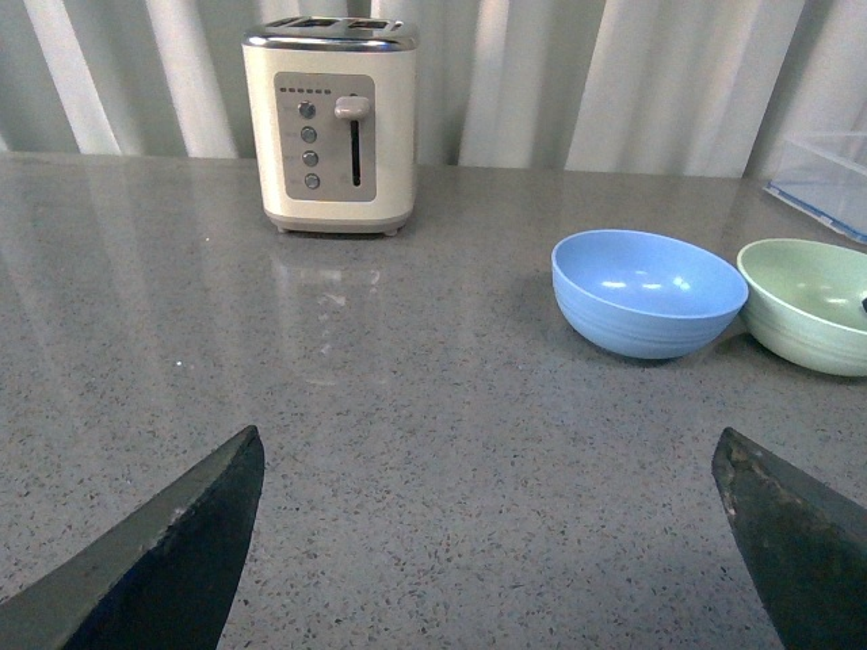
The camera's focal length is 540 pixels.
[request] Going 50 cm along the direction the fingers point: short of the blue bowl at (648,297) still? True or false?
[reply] False.
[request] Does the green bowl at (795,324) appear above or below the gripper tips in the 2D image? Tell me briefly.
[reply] In the 2D image, the green bowl at (795,324) is above the gripper tips.
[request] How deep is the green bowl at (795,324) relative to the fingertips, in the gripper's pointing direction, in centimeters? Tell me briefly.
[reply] 23.1 cm ahead.
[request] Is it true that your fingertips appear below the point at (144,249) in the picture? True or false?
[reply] True.
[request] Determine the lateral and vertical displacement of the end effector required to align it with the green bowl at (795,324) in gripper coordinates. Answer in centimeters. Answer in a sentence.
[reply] Move 23.1 cm right and 10.2 cm down.
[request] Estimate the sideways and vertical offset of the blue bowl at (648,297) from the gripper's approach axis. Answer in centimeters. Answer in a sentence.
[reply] Go 16.4 cm right and 12.2 cm down.
